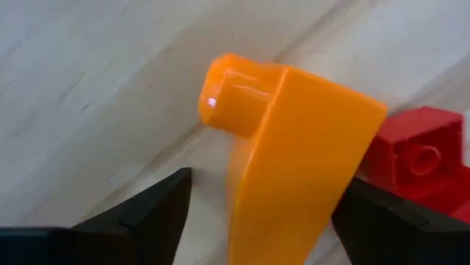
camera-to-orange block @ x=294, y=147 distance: 73 mm
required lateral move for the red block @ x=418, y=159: Right
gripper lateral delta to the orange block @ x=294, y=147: 8 mm to the right
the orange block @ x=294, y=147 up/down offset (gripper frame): 27 mm up
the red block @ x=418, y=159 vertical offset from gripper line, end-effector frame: 13 mm up
